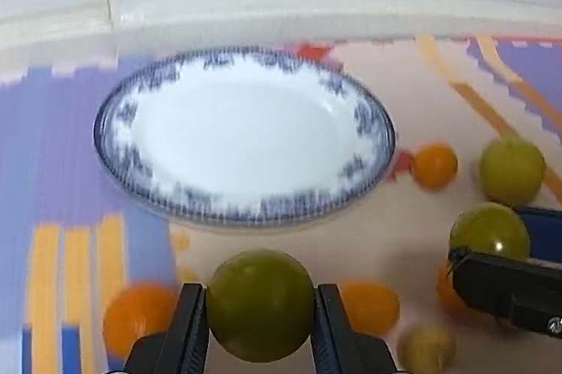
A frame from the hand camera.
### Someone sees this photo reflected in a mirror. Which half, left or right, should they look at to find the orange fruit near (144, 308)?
Right.

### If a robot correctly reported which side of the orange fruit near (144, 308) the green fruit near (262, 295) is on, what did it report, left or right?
Right.

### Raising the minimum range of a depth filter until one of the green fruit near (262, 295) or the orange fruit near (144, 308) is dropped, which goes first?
The green fruit.

